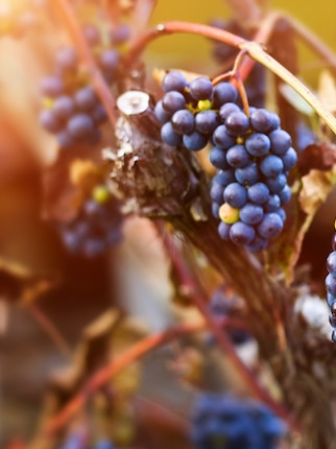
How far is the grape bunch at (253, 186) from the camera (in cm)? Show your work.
Opposite edges: (261, 108), (239, 244)
Actual span ≈ 8.3 cm
Apparent span = √((261 - 239)² + (244 - 108)²) = 138 px
Focal length ≈ 1410 px
Distance from the camera = focal length × actual span / apparent span = 1410 × 8.3 / 138 = 84.8 cm
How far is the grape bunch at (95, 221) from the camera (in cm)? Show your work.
Opposite edges: (116, 200), (70, 251)
Actual span ≈ 5.2 cm
Apparent span = √((116 - 70)² + (251 - 200)²) = 69 px
Distance from the camera = focal length × actual span / apparent span = 1410 × 5.2 / 69 = 106.3 cm
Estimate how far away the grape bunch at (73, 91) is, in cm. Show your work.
Opposite edges: (93, 25), (60, 146)
Actual span ≈ 9.0 cm
Apparent span = √((93 - 60)² + (146 - 25)²) = 125 px
Distance from the camera = focal length × actual span / apparent span = 1410 × 9.0 / 125 = 101.5 cm
